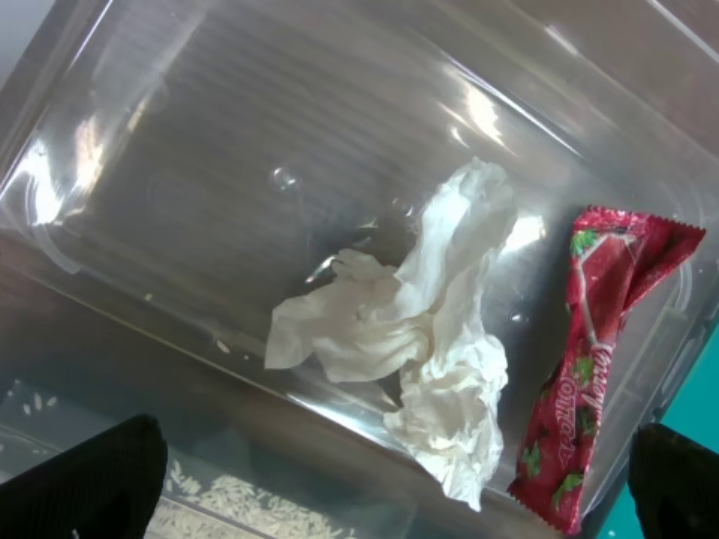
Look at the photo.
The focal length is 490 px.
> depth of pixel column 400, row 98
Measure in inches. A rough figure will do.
8
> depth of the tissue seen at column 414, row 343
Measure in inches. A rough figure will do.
7
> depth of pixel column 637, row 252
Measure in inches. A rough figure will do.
8
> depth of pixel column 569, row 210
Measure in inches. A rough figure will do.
9
